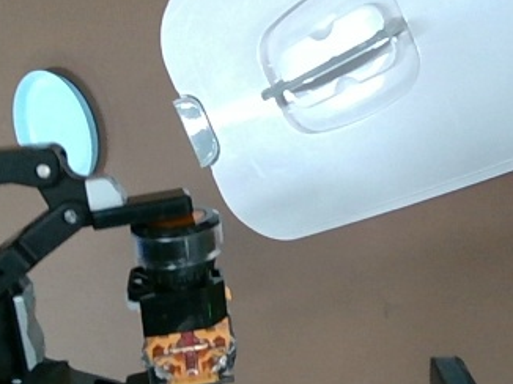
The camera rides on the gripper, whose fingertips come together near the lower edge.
which way to nudge the arm for the switch at x=181, y=306, left or right
Reply in plain English.
Aligning the TCP with the switch at x=181, y=306 requires a shift to the left.
How far forward, along the gripper's axis, is the switch at x=181, y=306 from the tips of the jaws? Reply in plain English.
The switch at x=181, y=306 lies ahead of the gripper tips, along the gripper axis, by 2.9 inches.
